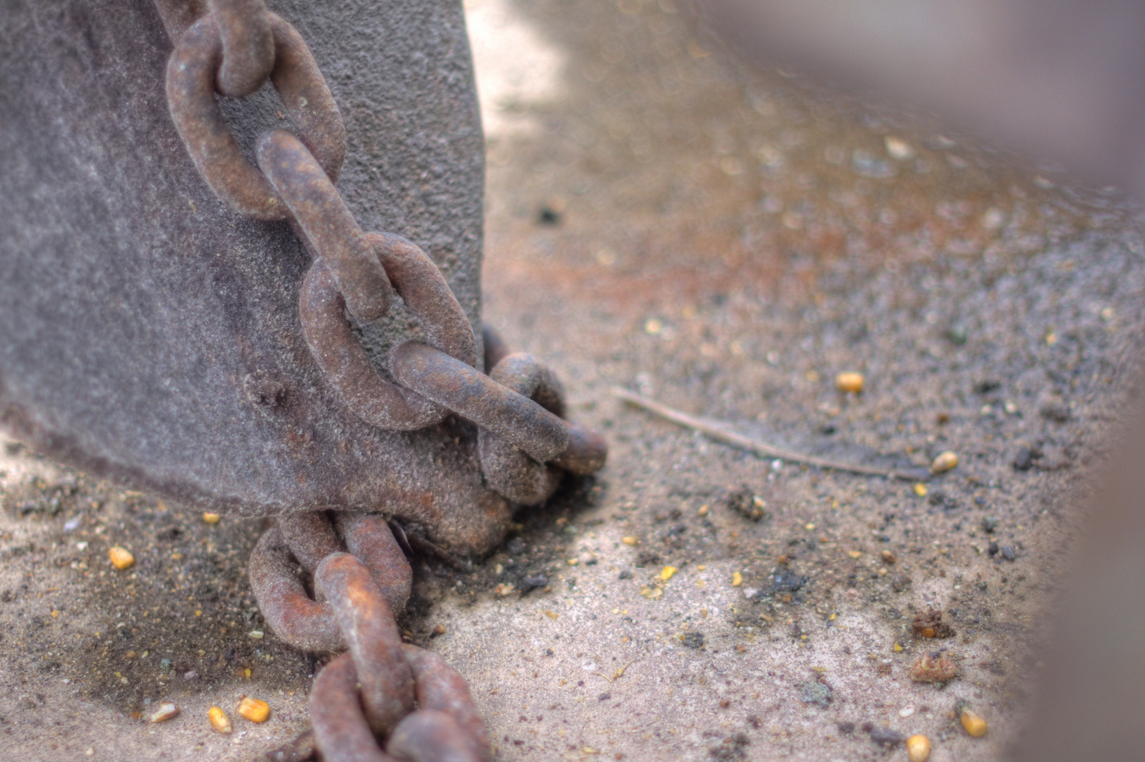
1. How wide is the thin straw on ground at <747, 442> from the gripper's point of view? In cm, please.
roughly 0.4cm
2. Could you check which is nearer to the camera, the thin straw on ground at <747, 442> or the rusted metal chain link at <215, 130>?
the rusted metal chain link
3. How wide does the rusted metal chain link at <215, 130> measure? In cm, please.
roughly 4.9cm
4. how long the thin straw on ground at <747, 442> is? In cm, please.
roughly 11.9cm
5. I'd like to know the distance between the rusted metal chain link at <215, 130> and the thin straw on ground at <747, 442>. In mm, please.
roughly 217mm
